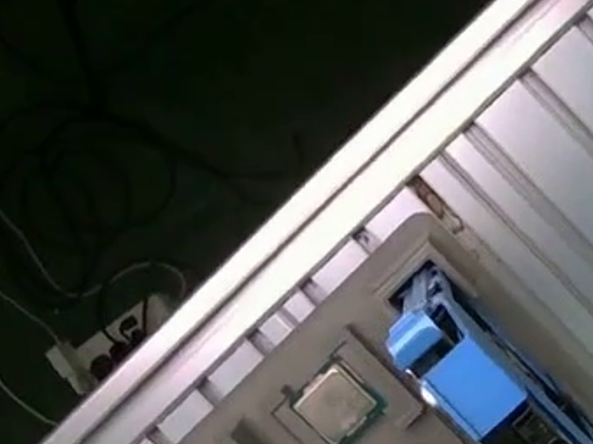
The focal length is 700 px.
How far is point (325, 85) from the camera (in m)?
1.179
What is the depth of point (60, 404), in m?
1.248
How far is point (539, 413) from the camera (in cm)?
21.7
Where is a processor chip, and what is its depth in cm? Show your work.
Pixel: (337, 404)
Opposite edges: (311, 381), (360, 429)
Span in pixels = √((360 − 311)² + (429 − 381)²) = 69 px
Physical span ≈ 3.5 cm
Distance = focal length × physical span / span in pixels = 700 × 3.5 / 69 = 35.5 cm
